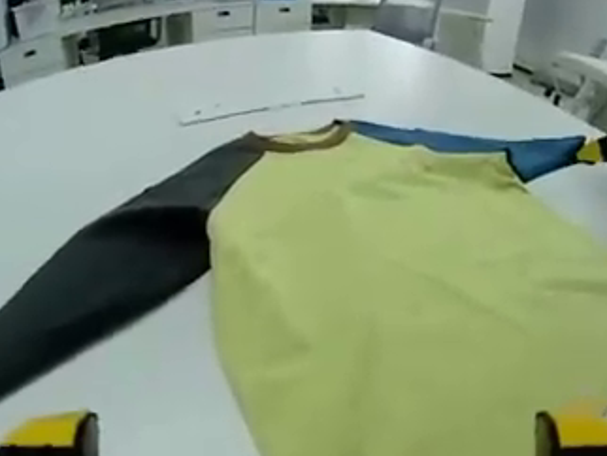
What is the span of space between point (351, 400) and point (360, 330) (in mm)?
51

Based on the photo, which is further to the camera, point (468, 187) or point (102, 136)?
point (102, 136)

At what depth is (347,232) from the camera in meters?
0.324

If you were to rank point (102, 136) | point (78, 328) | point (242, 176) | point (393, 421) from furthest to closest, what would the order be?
point (102, 136), point (242, 176), point (78, 328), point (393, 421)

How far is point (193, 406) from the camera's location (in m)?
0.202

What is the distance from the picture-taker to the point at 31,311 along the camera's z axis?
0.241 metres

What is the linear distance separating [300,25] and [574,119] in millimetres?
2149

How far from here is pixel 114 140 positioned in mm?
484

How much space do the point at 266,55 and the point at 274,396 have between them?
81.2 cm

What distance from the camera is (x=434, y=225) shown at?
33.9 cm

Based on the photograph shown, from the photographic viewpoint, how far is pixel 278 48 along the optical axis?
3.006 ft

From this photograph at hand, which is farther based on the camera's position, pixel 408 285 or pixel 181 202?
pixel 181 202

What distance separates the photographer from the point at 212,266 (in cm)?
28.1

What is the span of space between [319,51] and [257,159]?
594mm

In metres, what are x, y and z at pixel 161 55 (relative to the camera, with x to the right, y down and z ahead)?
(-0.358, -0.439, 0.897)

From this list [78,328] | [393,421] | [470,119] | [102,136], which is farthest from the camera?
[470,119]

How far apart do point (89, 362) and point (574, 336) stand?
338mm

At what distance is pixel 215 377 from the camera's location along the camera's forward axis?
21.8cm

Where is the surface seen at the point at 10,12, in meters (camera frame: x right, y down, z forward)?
(-1.682, -1.273, 1.570)

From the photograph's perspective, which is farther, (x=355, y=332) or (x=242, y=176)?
(x=242, y=176)

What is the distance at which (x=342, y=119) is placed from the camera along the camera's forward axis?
53.7 cm

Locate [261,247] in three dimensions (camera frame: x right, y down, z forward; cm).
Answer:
(-3.2, 1.5, 29.7)

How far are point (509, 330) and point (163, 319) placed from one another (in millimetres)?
239
